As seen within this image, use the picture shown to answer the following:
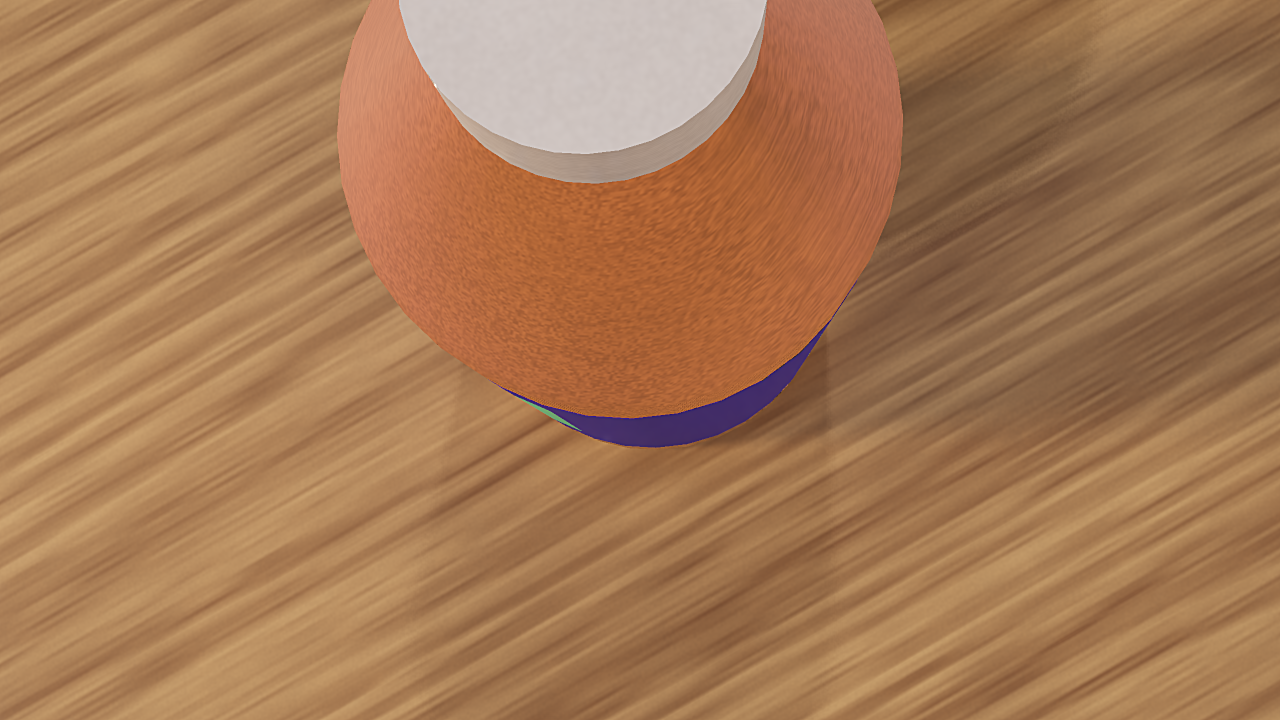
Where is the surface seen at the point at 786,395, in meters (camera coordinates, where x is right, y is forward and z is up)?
(0.027, 0.337, -0.007)

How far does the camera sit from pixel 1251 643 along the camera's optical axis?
1.082 feet

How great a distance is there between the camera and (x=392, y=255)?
0.20 metres

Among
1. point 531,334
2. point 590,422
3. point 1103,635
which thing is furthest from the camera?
point 1103,635

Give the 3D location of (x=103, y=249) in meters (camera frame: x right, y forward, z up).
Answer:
(-0.102, 0.344, 0.021)

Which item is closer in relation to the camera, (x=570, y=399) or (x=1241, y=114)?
(x=570, y=399)

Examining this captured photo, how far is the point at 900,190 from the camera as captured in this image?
0.34 m

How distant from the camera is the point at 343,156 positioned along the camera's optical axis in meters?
0.20

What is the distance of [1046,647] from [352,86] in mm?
188

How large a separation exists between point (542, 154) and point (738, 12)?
1.9 centimetres

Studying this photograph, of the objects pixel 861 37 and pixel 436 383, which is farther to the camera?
pixel 436 383

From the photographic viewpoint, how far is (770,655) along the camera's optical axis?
1.092 feet

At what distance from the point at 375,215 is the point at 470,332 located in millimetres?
17

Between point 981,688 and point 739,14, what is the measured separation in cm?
21.4

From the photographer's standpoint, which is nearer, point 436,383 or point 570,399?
point 570,399

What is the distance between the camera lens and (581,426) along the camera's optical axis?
268mm

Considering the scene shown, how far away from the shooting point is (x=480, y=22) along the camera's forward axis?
144mm

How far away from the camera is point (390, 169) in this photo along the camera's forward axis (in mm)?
188

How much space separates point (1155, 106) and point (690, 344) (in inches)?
7.08

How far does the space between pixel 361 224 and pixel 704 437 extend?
0.408 feet

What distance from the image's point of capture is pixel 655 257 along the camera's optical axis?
0.577ft

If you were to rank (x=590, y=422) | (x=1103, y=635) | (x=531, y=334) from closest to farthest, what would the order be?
(x=531, y=334) < (x=590, y=422) < (x=1103, y=635)

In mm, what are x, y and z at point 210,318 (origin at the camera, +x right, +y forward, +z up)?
(-82, 342, 8)
